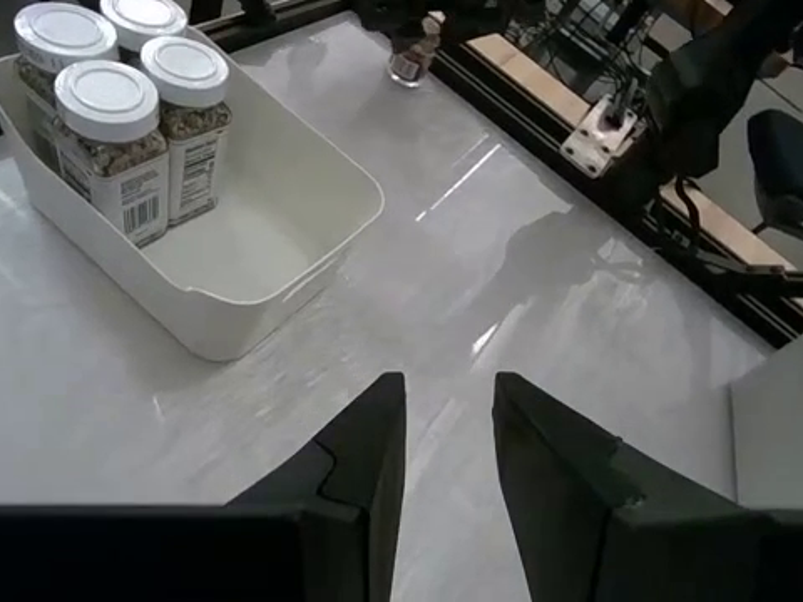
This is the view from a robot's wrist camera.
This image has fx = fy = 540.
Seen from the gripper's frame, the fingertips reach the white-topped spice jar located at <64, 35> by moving 6.9 inches left, 3.5 inches up and 7.5 inches forward.
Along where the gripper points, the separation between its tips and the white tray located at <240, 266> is 9.7 inches.
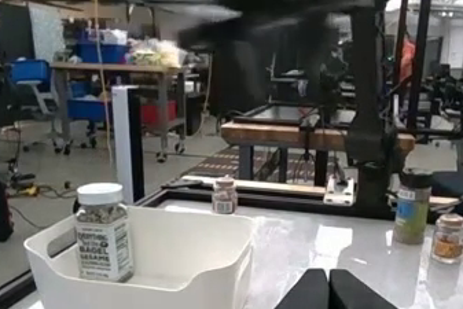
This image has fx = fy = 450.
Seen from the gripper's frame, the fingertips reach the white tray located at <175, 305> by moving 4.2 inches left, 5.6 inches down and 8.7 inches forward.
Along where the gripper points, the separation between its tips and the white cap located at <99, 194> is 11.2 inches.
